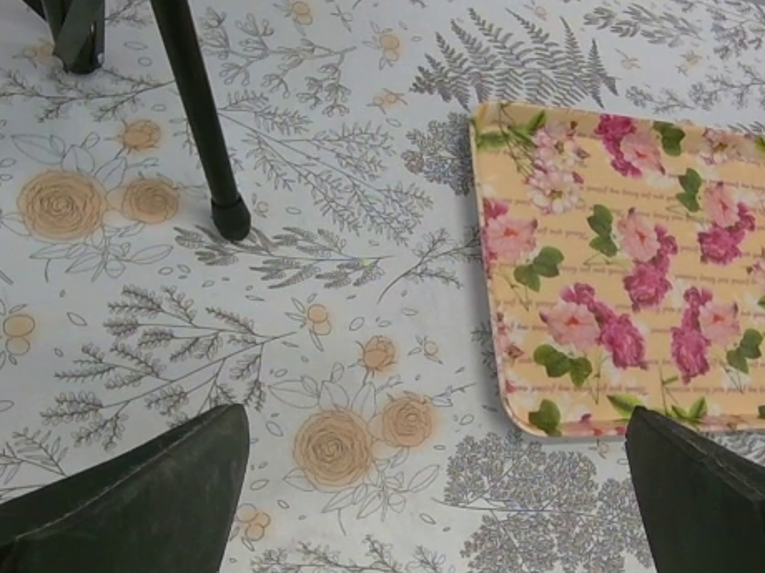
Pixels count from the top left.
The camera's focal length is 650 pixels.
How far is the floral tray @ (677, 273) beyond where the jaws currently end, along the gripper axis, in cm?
Close to 22.7 centimetres.
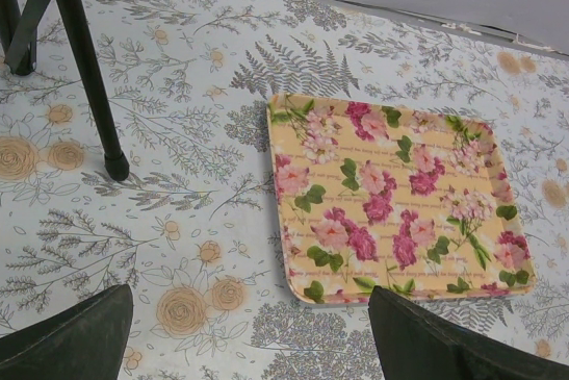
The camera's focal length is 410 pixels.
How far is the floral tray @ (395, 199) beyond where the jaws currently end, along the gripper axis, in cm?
Close to 23.0 centimetres.
